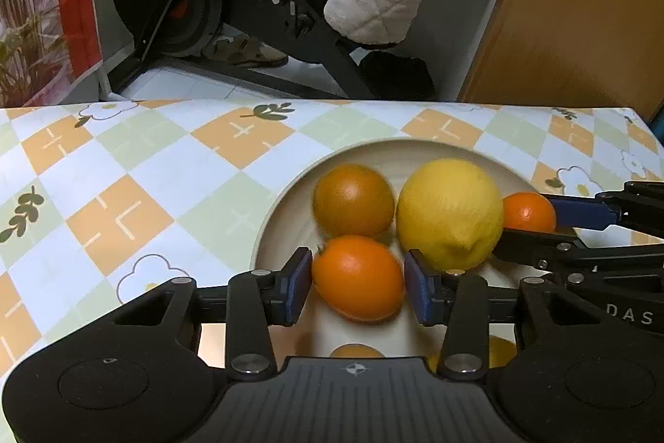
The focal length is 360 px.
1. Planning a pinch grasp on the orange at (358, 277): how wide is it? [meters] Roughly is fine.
Maybe 0.04 m.
